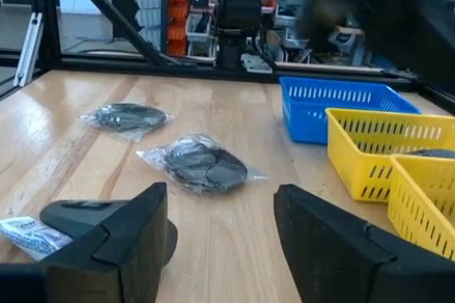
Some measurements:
jaw tips to the bottle at pixel (78, 213) forward along the gripper's pointing direction: 12.7 cm.
Up or down in image to aim the fingers at the bottle at pixel (78, 213): Down.
the discs at pixel (125, 114) forward offset from the fingertips along the approach axis: 38.3 cm.
sideways offset of the discs at pixel (125, 114) from fingertips: 10.2 cm to the left.
the bottle at pixel (78, 213) left-right relation to gripper: Left.
